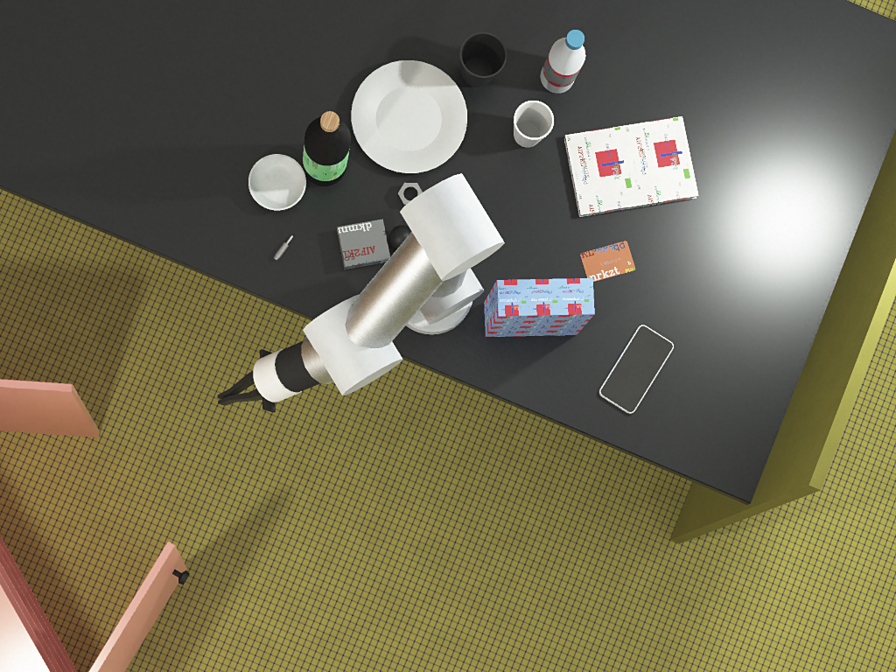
Question: How far apart are the point at (213, 631) and the card at (607, 261) in real space, point to point? Round it.
Answer: Around 1.2 metres.

Question: If I'm looking through this camera, how far away is the box at (538, 307)? Round it.
Answer: Looks like 3.6 metres.

Question: Would you say the point at (185, 415) or the card at (607, 261) is farther from the camera?
Answer: That would be the point at (185, 415).

Question: Tell me the distance from the viewpoint to the cup at (532, 122). Round it.
Answer: Roughly 3.9 metres.

